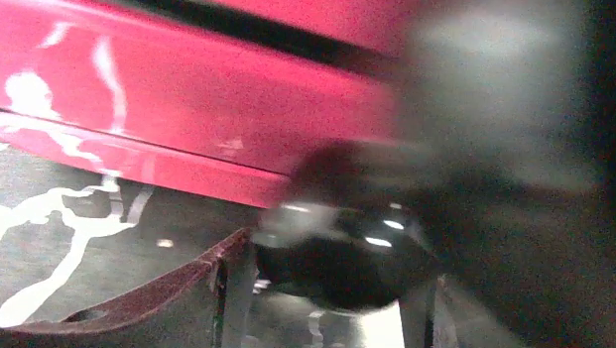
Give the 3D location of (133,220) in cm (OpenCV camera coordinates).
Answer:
(-6.1, 1.7, 15.7)

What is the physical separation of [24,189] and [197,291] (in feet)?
0.319

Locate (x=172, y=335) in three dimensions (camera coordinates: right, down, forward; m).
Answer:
(-0.024, 0.028, 0.076)

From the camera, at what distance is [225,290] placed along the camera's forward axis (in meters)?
0.110

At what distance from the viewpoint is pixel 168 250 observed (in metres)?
0.157

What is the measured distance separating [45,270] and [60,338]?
11.9 centimetres

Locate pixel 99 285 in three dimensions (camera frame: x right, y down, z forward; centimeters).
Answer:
(-7.0, 3.8, 15.1)

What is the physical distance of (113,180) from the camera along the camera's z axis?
0.158m

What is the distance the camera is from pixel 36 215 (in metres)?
0.152

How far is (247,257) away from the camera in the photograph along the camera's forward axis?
0.447ft

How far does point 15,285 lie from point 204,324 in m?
0.090

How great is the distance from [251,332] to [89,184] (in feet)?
0.253

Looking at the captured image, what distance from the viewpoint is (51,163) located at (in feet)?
0.514

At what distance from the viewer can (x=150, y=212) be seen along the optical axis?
158 millimetres

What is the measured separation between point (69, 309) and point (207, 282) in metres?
0.077

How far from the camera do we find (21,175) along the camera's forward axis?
15.4 cm

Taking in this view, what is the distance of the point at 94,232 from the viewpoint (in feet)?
0.506
